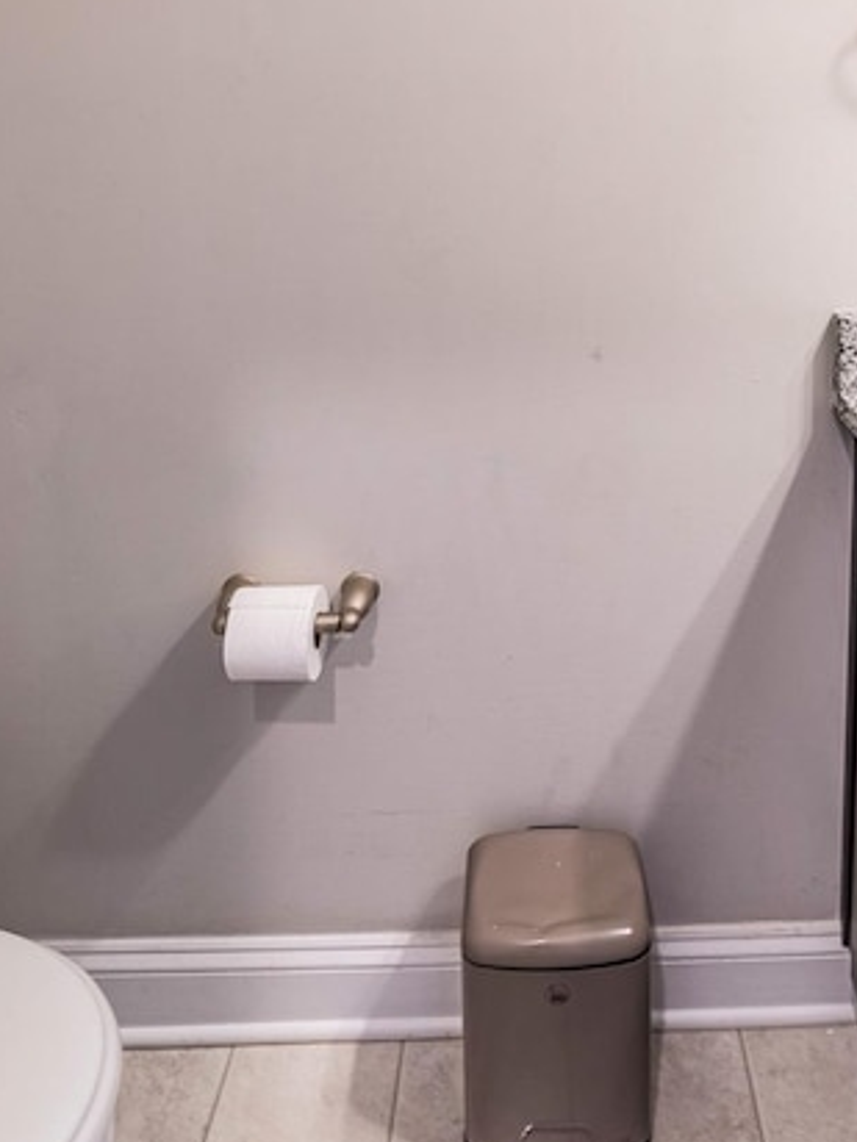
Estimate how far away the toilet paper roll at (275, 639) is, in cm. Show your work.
Endpoints: (221, 649), (323, 649)
True span ~ 11.1 cm
Span in pixels = 323 - 221 = 102 px
Focal length ~ 1590 px
Distance from the camera = focal length * true span / span in pixels = 1590 * 11.1 / 102 = 173.0 cm
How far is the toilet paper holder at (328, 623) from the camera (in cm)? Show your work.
Endpoints: (214, 607), (377, 603)
True span ~ 18.4 cm
Span in pixels = sqrt((377 - 214)**2 + (607 - 603)**2) = 163 px
Distance from the camera = focal length * true span / span in pixels = 1590 * 18.4 / 163 = 179.5 cm
